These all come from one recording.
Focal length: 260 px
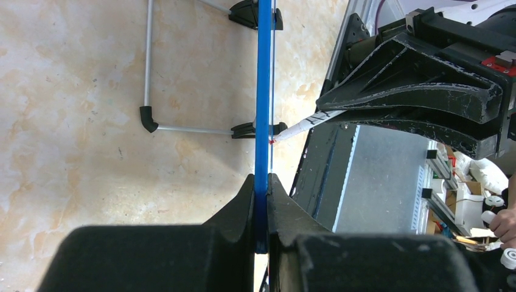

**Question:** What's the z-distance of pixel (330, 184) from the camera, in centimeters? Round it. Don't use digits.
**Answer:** Forty-five centimetres.

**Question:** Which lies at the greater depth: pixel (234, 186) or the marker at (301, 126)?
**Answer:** Pixel (234, 186).

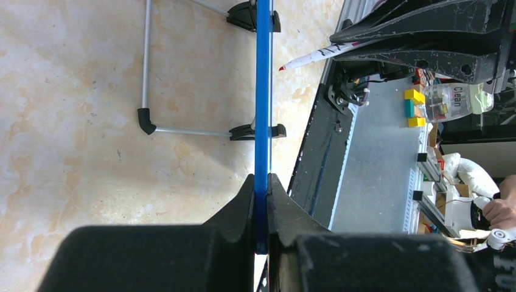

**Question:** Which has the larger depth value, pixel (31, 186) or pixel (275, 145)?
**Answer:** Pixel (275, 145).

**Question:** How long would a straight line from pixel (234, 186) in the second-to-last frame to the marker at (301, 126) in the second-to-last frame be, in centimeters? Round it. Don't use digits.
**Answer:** Thirteen centimetres.

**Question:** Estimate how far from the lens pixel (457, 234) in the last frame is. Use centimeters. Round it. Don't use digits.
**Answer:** Ninety-two centimetres.

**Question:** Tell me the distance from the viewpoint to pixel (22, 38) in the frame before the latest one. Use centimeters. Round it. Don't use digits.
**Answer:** Twenty centimetres.

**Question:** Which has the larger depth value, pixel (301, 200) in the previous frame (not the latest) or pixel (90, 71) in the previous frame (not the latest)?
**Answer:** Pixel (301, 200) in the previous frame (not the latest).

